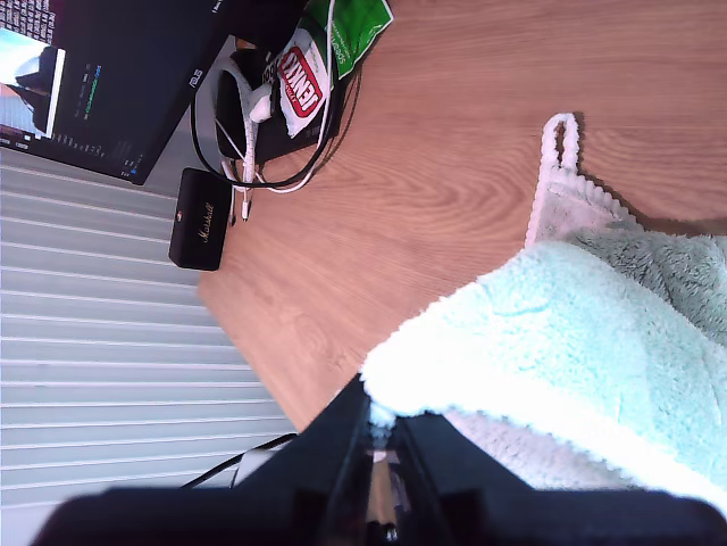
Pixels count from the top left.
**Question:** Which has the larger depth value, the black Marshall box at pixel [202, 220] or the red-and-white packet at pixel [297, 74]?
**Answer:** black Marshall box

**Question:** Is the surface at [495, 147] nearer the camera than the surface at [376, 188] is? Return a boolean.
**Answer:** True

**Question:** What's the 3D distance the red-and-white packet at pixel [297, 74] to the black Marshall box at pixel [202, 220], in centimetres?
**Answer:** 32.1

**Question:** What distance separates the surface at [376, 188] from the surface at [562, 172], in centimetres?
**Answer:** 20.8

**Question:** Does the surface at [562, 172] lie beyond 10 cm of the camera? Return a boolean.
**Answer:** True

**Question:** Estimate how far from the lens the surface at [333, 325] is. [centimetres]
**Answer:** 51.6

